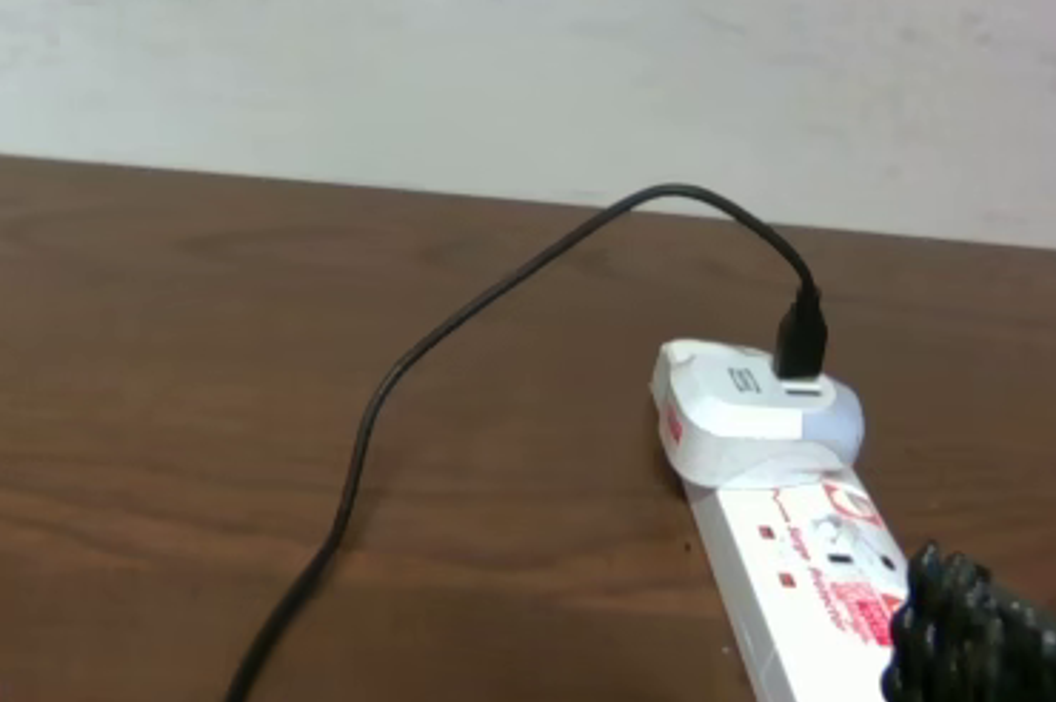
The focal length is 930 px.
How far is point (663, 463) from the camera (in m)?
0.385
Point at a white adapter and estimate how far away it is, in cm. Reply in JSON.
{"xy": [757, 435], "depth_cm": 32.4}
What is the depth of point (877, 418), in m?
0.423
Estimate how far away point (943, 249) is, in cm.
59.0
